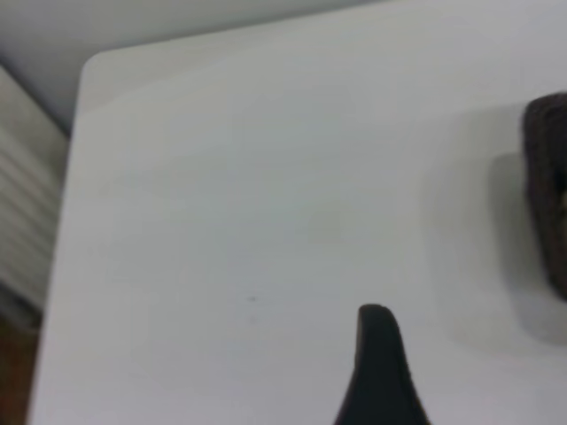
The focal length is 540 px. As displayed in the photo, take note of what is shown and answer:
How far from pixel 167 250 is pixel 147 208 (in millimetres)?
59

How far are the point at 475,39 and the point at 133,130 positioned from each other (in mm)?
416

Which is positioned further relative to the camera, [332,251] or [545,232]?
[332,251]

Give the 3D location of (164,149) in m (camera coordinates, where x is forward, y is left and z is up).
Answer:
(0.633, 0.146, 0.082)

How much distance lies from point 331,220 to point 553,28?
13.58 inches

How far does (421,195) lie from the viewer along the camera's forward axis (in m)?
0.561

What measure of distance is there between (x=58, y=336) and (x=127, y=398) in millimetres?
102

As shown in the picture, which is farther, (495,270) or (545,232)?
(495,270)

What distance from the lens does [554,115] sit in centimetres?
47.3

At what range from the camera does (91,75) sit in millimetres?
701

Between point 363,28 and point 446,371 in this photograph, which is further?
point 363,28

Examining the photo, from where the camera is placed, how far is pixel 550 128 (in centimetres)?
47.8

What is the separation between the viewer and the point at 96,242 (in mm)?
591

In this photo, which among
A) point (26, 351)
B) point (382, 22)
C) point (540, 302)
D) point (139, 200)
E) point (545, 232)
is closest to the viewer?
point (545, 232)

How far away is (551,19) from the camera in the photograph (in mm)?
633

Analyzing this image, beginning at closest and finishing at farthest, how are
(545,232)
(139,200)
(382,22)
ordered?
(545,232) < (139,200) < (382,22)

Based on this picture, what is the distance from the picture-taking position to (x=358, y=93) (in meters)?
0.628

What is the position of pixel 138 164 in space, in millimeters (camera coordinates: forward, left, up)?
(629, 174, 63)

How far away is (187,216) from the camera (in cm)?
58.9

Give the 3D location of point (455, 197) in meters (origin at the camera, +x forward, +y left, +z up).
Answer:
(0.554, -0.169, 0.022)

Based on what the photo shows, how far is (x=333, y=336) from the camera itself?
0.509 metres

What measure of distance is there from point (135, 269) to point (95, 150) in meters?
0.169

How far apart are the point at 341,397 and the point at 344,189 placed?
493mm
